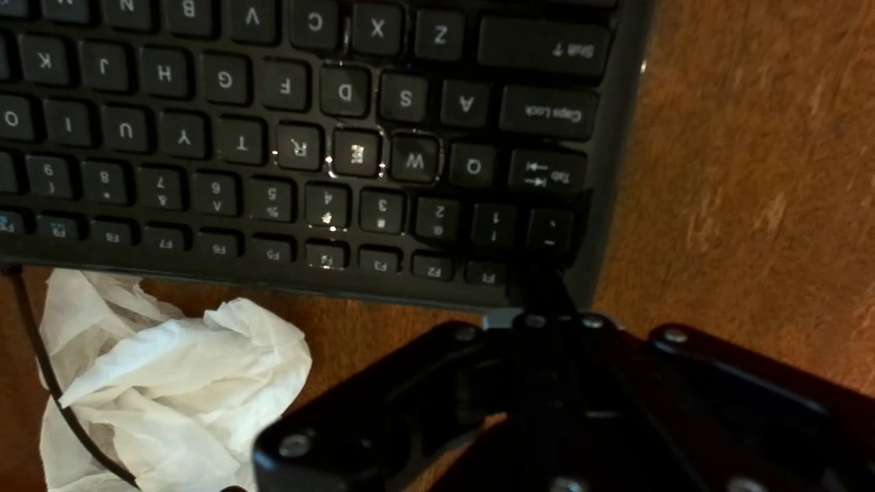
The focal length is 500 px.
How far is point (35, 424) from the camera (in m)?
0.25
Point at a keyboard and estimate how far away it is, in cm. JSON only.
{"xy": [275, 137], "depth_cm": 16.3}
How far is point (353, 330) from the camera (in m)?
0.22
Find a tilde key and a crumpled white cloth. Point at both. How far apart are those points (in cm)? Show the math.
Tilde key: pixel (556, 236), depth ≈ 16.8 cm
Crumpled white cloth: pixel (165, 370), depth ≈ 20.3 cm
Offset in the image plane ≈ 15.9 cm
Depth offset = 20.3 - 16.8 = 3.5 cm
Total distance = √(offset in the image plane² + depth offset²) = √(15.9² + 3.5²) = 16.3 cm
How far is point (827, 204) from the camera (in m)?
0.18
